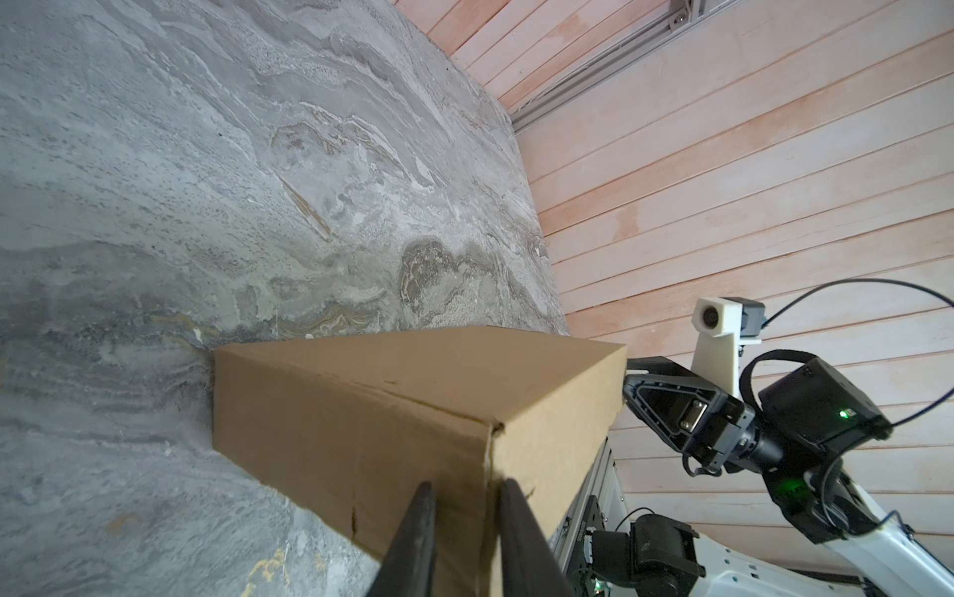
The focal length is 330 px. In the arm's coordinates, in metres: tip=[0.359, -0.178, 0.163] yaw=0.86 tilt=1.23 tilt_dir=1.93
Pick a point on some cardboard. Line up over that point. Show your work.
Cardboard: at (353, 417)
Where the gripper would land: (401, 503)
Gap right in the picture ≈ -0.015 m
Gap up in the picture ≈ 0.024 m
Picture right, in the arm's axes = (cos(yaw), sin(yaw)) = (cos(0.86), sin(0.86)) = (0.652, 0.758)
Picture up, in the arm's axes = (-sin(yaw), cos(yaw)) = (-0.758, 0.652)
Move = gap right · picture right + gap up · picture up = -0.015 · (0.652, 0.758) + 0.024 · (-0.758, 0.652) = (-0.028, 0.004) m
Goal = tip + move = (0.359, -0.178) + (-0.028, 0.004) = (0.331, -0.174) m
Length of the move = √((-0.028)² + 0.004²) = 0.028 m
Lined up before the move (within 0.02 m)? 0.028 ≥ 0.02, so no
